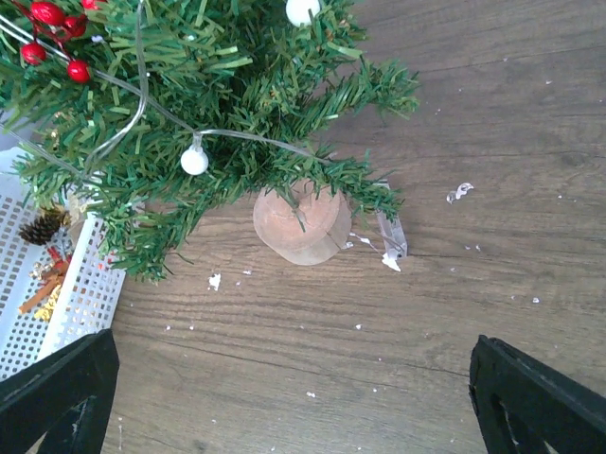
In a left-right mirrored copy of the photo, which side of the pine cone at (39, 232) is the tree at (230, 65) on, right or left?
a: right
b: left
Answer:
b
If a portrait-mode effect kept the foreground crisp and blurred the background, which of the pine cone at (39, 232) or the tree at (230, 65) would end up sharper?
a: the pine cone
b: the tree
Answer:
b
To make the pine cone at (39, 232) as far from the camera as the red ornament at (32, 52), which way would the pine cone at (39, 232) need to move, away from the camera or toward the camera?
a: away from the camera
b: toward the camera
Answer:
b
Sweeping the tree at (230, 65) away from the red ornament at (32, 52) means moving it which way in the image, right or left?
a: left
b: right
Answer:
b
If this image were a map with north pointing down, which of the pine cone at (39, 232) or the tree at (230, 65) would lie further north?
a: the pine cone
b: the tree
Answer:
a
